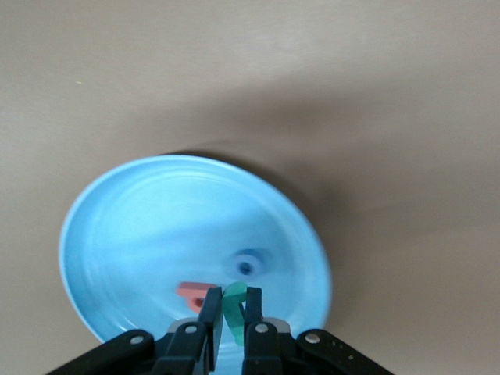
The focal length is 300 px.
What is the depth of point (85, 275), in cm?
23.2
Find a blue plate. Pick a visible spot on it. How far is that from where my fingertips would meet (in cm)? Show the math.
Where the fingertips would meet: at (233, 305), depth ~ 16.4 cm
Blue plate: at (162, 222), depth ~ 22.2 cm
Forward = object depth - fingertip depth = 22.2 - 16.4 = 5.8 cm
Right of the fingertips ~ -5.6 cm
Down from the fingertips ~ -3.9 cm
Distance = sqrt(forward**2 + right**2 + down**2) = sqrt(5.8**2 + (-5.6)**2 + (-3.9)**2) = 9.0 cm
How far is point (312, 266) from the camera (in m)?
0.208
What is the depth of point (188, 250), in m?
0.229
